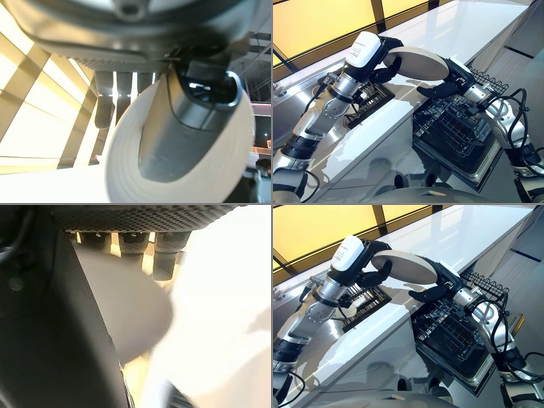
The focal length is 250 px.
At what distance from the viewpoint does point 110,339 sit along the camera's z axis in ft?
0.280

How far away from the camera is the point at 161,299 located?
165mm

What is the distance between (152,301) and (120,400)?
0.086 m

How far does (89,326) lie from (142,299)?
9.2cm

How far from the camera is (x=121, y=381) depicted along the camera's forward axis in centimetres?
8.9

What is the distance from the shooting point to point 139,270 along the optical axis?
0.456ft

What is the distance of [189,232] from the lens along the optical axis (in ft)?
0.372

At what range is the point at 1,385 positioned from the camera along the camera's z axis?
0.061m

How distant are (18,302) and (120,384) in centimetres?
5.0

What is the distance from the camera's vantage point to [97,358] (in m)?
0.070

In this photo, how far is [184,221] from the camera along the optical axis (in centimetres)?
7.2

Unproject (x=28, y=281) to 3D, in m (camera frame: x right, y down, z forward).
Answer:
(-0.022, -0.005, 0.050)

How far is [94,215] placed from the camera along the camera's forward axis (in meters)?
0.063

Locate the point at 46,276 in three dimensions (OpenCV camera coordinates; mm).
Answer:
(-19, -7, 52)

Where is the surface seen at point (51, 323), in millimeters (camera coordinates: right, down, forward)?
(-20, 4, 56)

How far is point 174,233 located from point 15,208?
0.249 feet

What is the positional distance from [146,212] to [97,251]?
0.216 feet
